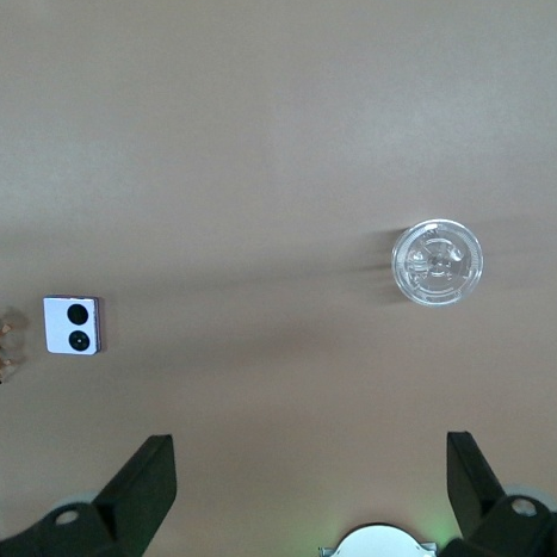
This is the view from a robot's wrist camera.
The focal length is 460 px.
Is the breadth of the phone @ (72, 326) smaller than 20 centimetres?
Yes.

